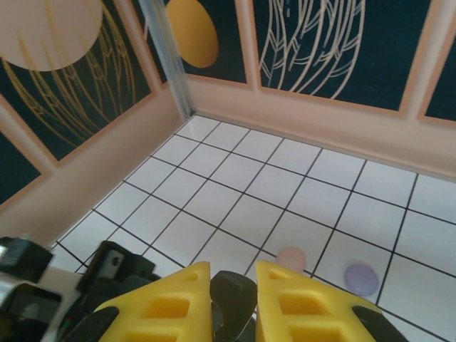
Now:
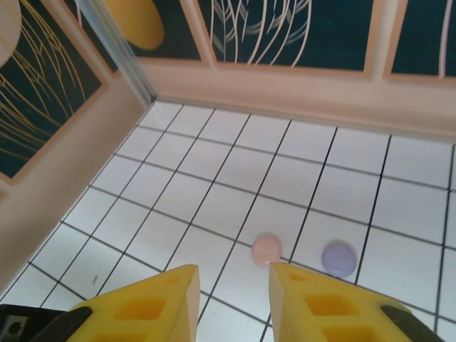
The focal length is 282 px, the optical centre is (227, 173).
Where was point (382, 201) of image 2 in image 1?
[406, 231]
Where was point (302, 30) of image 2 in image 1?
[347, 67]
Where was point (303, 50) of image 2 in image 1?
[345, 85]
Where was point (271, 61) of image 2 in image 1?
[312, 91]
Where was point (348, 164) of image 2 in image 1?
[375, 194]
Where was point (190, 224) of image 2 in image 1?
[218, 228]
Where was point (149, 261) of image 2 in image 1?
[174, 257]
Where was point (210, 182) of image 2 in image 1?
[240, 193]
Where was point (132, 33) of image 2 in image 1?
[187, 52]
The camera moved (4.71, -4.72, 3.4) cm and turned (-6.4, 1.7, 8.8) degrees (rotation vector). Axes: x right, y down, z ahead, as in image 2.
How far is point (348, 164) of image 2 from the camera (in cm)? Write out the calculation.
Match in image 1: (375, 194)
Lens distortion: small
With the camera's turn undone = (375, 194) rotated by (6.4, -1.7, -8.8) degrees = (364, 141)
Disparity in y = 141 - 164 = -23 px
Pixels from centre = 141 - 173 = -32 px
Depth = (focal length * move down - pixels from centre * move ahead) / disparity = (282 * (-4.72) - (-32) * 3.4) / (-23) = (-1331.04 - (-108.8)) / (-23) = -1222.24 / (-23) = 53.1 cm
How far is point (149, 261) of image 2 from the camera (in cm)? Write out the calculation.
Match in image 1: (174, 257)
Lens distortion: small
With the camera's turn undone = (174, 257) rotated by (6.4, -1.7, -8.8) degrees = (178, 232)
Disparity in x = 178 - 149 = 29 px
Pixels from centre = 178 - 227 = -49 px
Depth = (focal length * move right - pixels from centre * move ahead) / disparity = (282 * 4.71 - (-49) * 3.4) / 29 = (1328.22 - (-166.6)) / 29 = 1494.82 / 29 = 51.5 cm
